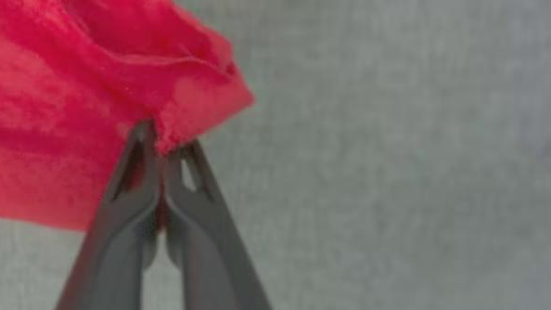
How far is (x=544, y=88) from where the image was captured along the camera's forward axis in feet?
0.49

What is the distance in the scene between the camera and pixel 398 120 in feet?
0.47

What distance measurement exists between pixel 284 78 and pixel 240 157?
27 millimetres

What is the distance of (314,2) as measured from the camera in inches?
5.06

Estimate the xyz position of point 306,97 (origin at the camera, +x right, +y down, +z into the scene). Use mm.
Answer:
(9, -17, 137)

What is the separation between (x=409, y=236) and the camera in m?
0.16

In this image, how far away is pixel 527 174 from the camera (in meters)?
0.16

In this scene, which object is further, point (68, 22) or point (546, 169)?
point (546, 169)

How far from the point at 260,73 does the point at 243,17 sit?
0.02 meters

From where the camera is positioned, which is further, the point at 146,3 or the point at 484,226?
the point at 484,226

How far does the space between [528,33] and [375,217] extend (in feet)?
0.22

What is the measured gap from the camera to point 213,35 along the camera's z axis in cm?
11.8

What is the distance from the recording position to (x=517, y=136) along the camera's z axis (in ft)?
0.50

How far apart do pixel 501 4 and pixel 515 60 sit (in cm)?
1.7

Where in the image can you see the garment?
(195, 83)

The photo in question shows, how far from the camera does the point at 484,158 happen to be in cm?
15.3

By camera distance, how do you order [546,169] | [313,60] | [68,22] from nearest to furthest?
[68,22], [313,60], [546,169]

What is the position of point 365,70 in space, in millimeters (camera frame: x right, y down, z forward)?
(25, -25, 138)
